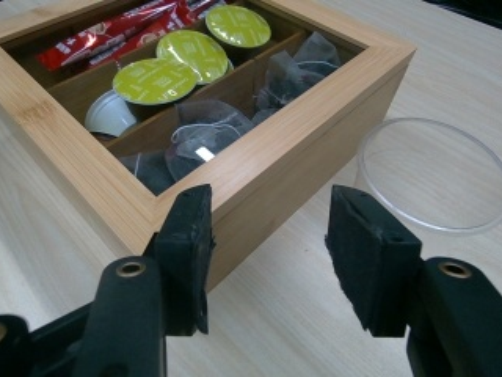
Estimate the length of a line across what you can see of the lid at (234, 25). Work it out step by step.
Physical size ≈ 5.1 cm
Edges: (207, 25), (269, 25)
Size in the image = 269 − 207 = 62 px
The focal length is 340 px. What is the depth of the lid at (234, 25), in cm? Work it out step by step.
Distance = focal length × physical size / size in the image = 340 × 5.1 / 62 = 28.0 cm
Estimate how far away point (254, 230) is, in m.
0.211
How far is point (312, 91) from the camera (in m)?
0.202
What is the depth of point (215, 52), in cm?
25.9
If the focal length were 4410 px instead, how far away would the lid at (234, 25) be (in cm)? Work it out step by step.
Distance = focal length × physical size / size in the image = 4410 × 5.1 / 62 = 362.8 cm
